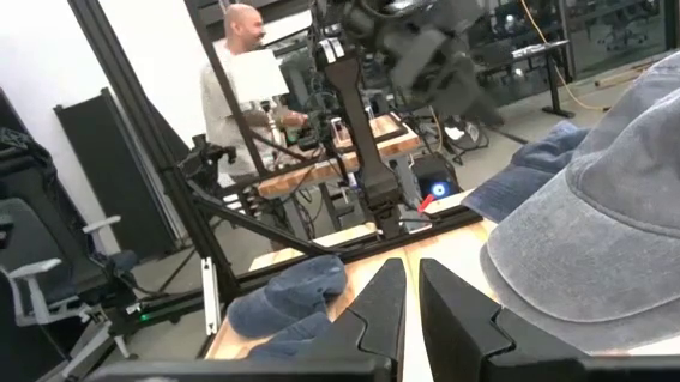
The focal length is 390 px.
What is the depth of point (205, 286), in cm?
76.3
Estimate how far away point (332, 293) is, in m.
0.654
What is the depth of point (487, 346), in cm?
6.2
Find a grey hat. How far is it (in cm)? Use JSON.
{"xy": [643, 223], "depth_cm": 22.3}
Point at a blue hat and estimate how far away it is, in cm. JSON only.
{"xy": [310, 283], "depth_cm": 63.6}
